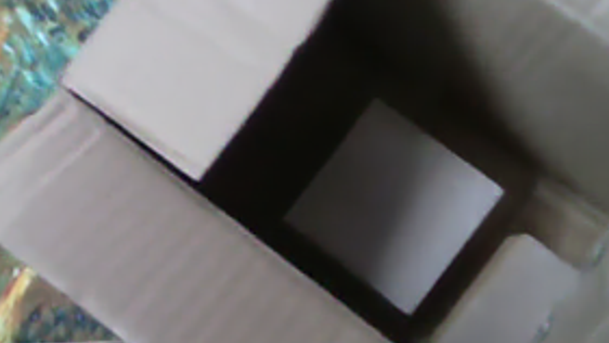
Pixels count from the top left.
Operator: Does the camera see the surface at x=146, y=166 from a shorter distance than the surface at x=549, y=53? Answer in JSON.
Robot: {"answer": true}
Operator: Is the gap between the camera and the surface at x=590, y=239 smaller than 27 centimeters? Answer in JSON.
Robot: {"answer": false}
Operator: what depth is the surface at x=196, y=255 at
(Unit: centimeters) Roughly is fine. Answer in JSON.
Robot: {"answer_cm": 28}
